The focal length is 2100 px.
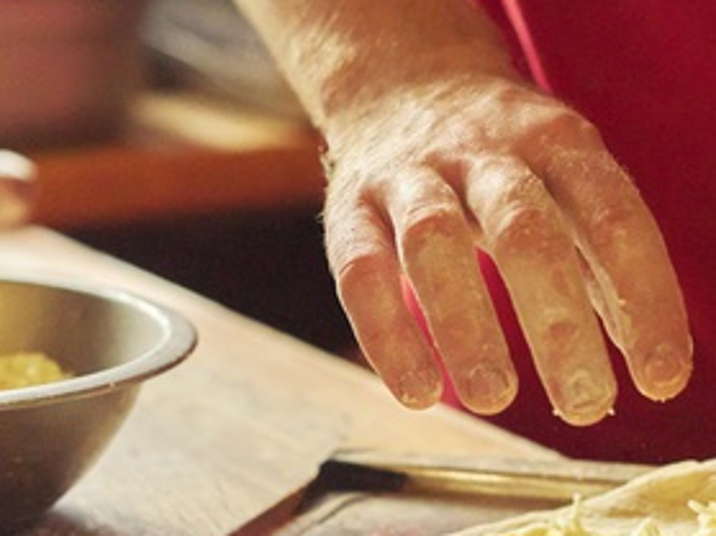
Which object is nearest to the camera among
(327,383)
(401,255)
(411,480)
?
(401,255)

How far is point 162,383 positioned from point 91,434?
1.48 ft

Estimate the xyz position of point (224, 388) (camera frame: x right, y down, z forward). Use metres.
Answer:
(-0.12, 0.11, 1.88)

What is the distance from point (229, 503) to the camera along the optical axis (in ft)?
5.12

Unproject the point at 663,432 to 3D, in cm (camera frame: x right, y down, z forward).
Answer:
(26, 14, 179)

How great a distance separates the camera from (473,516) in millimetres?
1523

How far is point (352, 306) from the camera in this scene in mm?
1346

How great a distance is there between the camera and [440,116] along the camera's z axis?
1.46 m

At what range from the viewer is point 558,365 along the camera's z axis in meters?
1.25

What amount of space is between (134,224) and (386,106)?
157cm

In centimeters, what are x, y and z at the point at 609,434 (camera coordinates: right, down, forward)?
(22, 14, 179)

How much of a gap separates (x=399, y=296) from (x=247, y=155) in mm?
1785

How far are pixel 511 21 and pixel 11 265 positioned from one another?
0.68m

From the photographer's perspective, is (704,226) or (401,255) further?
(704,226)

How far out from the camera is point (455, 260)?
4.26ft

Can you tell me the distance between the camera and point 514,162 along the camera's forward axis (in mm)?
1341

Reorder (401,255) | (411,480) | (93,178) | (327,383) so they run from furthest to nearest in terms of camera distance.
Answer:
(93,178), (327,383), (411,480), (401,255)

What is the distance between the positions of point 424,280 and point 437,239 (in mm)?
27

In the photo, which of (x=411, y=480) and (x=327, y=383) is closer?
(x=411, y=480)

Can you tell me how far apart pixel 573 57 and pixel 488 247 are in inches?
22.3

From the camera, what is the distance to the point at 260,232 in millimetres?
3190

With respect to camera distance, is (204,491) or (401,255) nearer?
(401,255)

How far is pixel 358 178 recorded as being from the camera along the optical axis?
4.72 feet
